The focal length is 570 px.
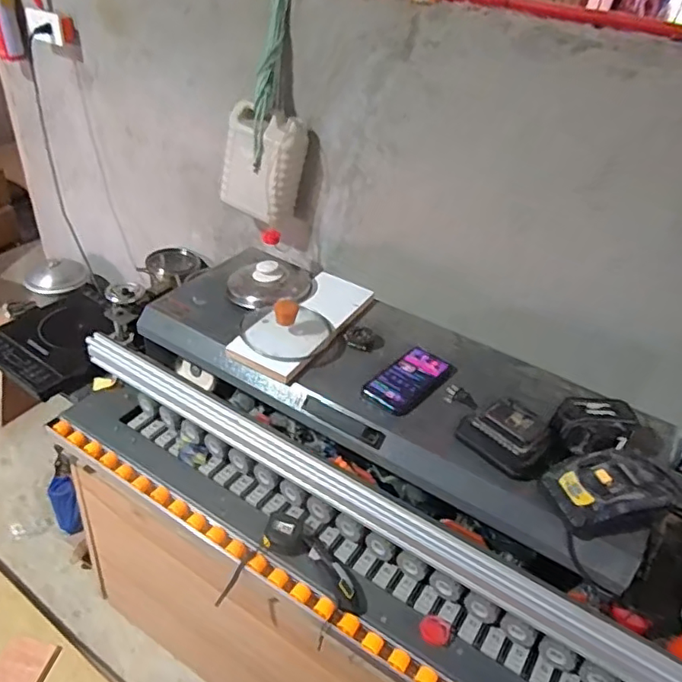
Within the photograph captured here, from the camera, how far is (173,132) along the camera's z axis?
5.140 feet

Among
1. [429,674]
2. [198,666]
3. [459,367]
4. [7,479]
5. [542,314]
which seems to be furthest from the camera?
[7,479]

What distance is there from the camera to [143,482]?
0.991 meters

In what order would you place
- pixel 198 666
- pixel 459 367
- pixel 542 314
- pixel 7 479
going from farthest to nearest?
pixel 7 479 > pixel 198 666 > pixel 542 314 > pixel 459 367

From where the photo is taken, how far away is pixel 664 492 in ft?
2.528

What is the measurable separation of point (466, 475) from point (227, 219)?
3.394 ft

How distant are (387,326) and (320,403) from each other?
0.284 meters

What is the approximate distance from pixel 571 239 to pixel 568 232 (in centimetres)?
1.4

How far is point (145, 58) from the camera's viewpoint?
1491 mm

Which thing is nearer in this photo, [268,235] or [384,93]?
[384,93]

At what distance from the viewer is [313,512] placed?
95.2 centimetres

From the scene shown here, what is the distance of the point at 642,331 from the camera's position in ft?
3.761

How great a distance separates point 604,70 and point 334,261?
67.5 cm

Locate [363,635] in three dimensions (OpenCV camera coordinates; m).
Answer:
(0.033, 0.457, 0.830)

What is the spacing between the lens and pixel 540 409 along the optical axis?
3.227 ft

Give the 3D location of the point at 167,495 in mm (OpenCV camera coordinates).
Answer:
(-316, 282, 974)

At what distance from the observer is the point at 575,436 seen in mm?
860

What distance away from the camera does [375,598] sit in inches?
34.01

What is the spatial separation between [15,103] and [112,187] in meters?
0.371

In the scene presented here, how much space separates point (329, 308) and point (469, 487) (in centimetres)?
43.6

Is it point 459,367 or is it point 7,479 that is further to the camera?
point 7,479

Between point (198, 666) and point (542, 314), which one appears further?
point (198, 666)

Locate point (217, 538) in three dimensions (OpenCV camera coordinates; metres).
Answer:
(-0.214, 0.340, 0.922)
